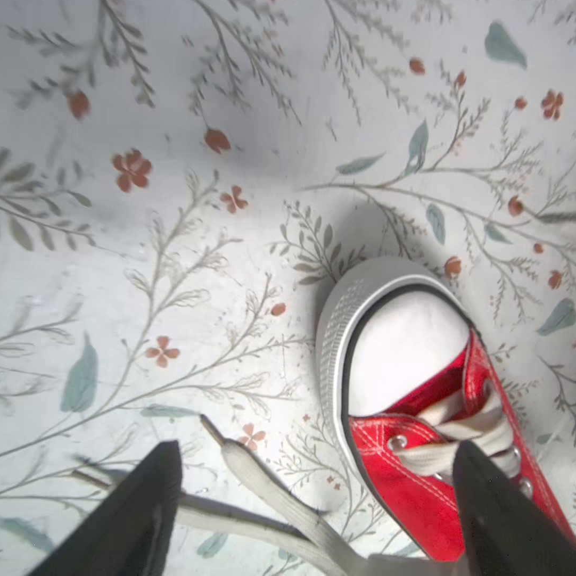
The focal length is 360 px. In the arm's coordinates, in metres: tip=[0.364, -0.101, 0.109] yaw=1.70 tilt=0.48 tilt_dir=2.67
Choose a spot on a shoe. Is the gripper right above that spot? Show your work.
Shoe: at (411, 386)
Going straight down, the gripper lands at: (261, 347)
Error right in the picture ≈ 0.060 m
Error up in the picture ≈ -0.009 m
Picture right, in the arm's axes = (cos(yaw), sin(yaw)) = (cos(1.70), sin(1.70)) = (-0.129, 0.992)
Picture up, in the arm's axes = (-sin(yaw), cos(yaw)) = (-0.992, -0.129)
Move = error right × picture right + error up × picture up = 0.060 × (-0.129, 0.992) + (-0.009) × (-0.992, -0.129) = (0.001, 0.061) m
Target = tip + move = (0.364, -0.101) + (0.001, 0.061) = (0.365, -0.040) m
Distance to move = √(0.001² + 0.061²) = 0.061 m
Lined up (within 0.02 m)? 0.061 ≥ 0.02, so no
